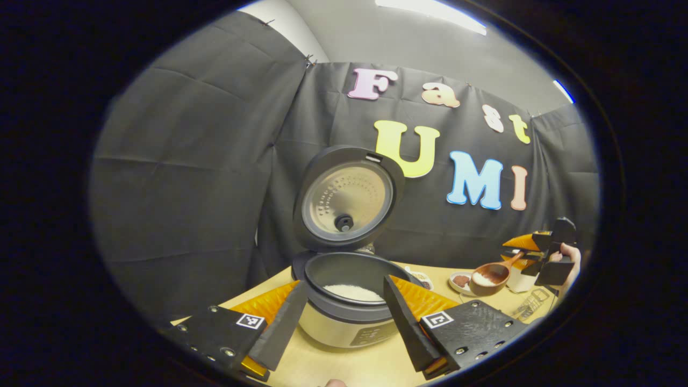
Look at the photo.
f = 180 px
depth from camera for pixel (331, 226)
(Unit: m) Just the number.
0.395

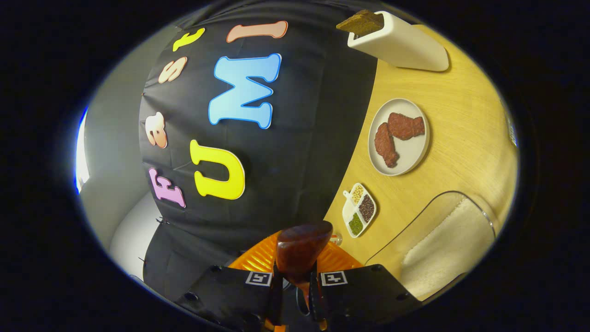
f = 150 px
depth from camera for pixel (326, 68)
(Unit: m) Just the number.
0.420

